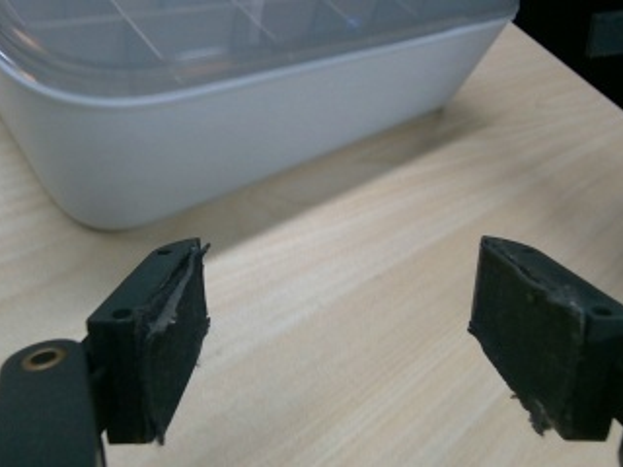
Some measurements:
Given the point at [565, 156] and the point at [495, 65], return the one farther from the camera.
point at [495, 65]

In terms of depth, which comes first from the camera: the point at [503, 331] or the point at [252, 417]?
point at [503, 331]

The point at [20, 255] and the point at [509, 41]: which of them is farther from the lens?
point at [509, 41]

The point at [236, 121] — depth? Measure in centimeters. Just the number.
16.7

